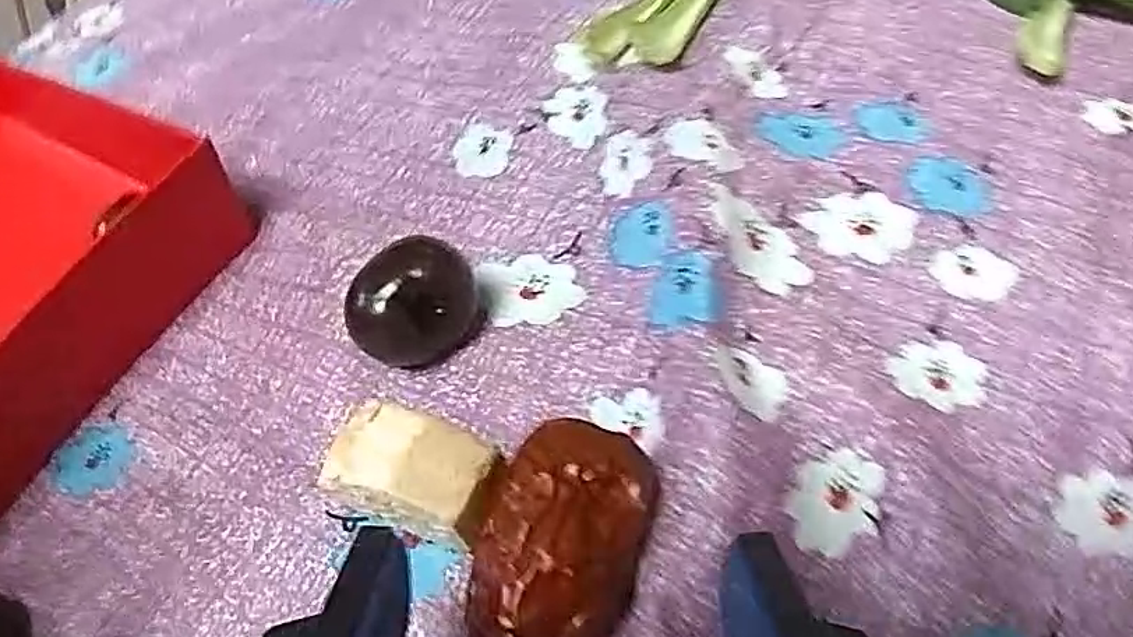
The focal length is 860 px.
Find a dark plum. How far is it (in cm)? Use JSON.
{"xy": [413, 302], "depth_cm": 17.4}
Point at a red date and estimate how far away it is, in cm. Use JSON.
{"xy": [558, 545], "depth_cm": 13.0}
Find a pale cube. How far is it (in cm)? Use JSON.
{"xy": [406, 461], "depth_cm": 14.0}
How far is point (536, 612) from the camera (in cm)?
12.6
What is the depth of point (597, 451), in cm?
13.8
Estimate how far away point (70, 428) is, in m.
0.189
